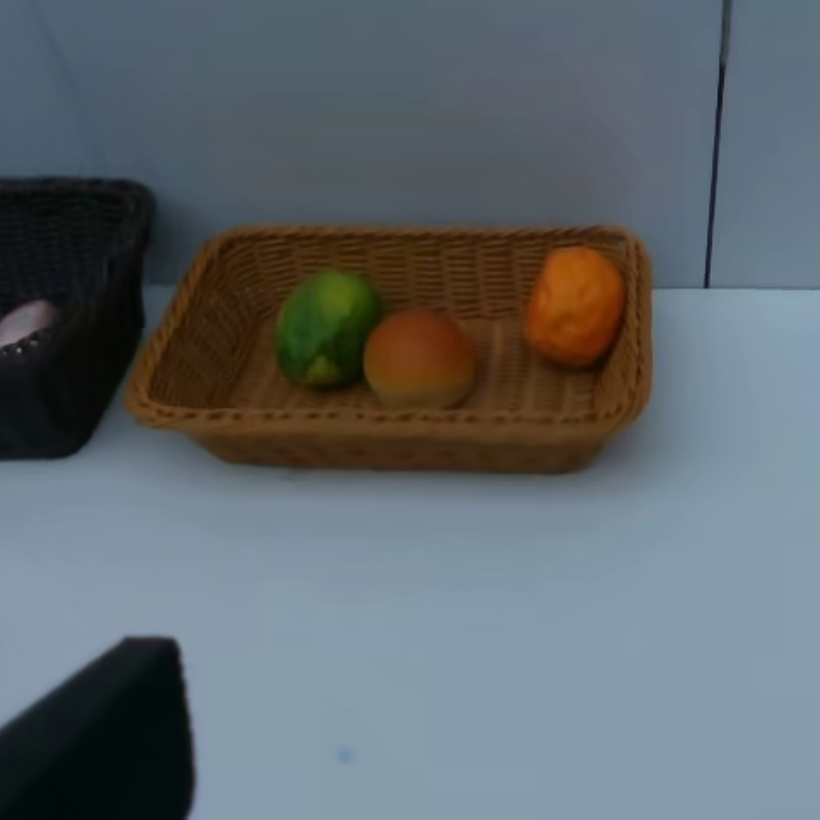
Operator: What distance separates the light basket near (402, 434) from the camera?
a. 0.550 metres b. 0.892 metres
Robot: a.
Operator: How much lateral travel brings the tool tip in line with the light basket near (402, 434)?
a. right: 0.074 metres b. left: 0.074 metres
Robot: b.
